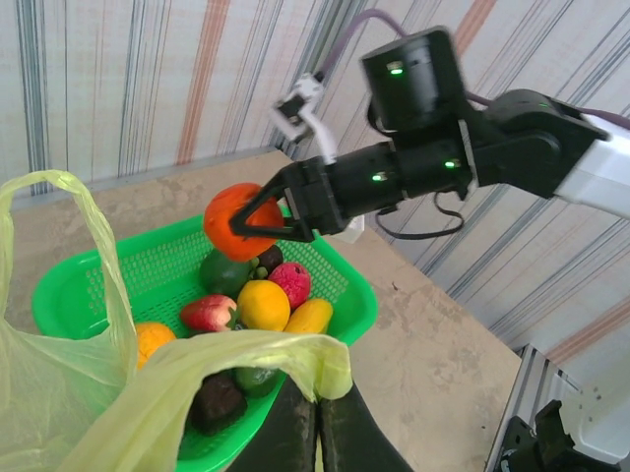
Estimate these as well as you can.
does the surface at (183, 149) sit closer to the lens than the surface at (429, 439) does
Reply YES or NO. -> NO
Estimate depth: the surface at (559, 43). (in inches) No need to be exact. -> Somewhere near 24 inches.
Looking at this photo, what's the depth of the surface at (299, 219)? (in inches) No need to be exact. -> Maybe 12 inches.
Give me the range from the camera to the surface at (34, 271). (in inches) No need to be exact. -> The surface at (34, 271) sits about 19 inches away.
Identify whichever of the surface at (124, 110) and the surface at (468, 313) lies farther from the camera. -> My answer is the surface at (468, 313).
